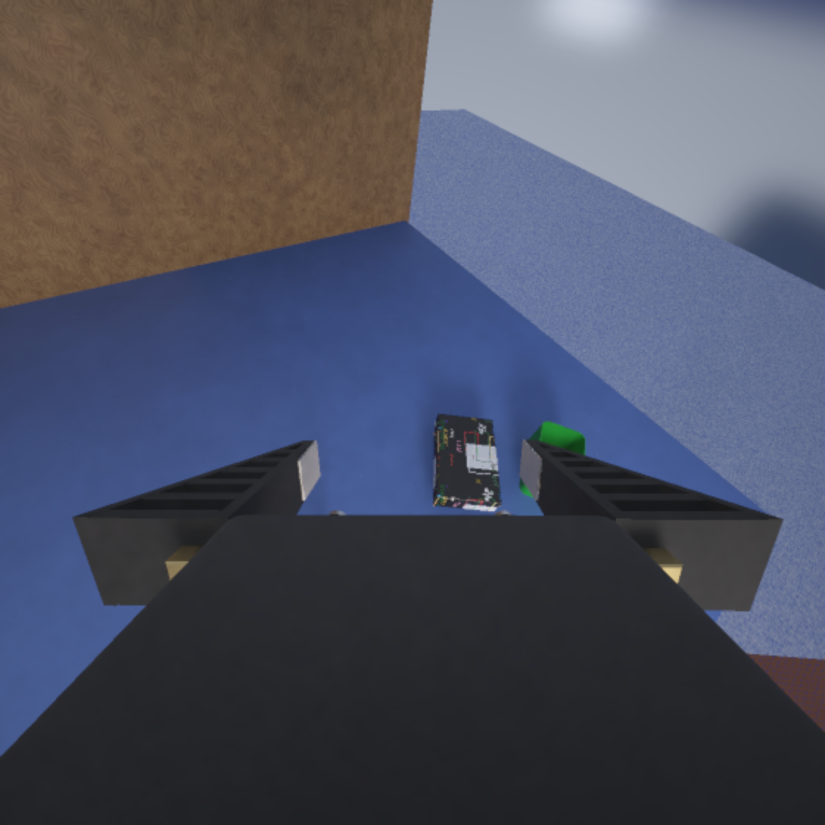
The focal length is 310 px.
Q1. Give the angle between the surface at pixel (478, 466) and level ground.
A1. ~0°

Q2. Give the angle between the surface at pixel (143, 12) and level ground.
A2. ~90°

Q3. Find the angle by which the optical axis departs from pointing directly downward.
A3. ~35°

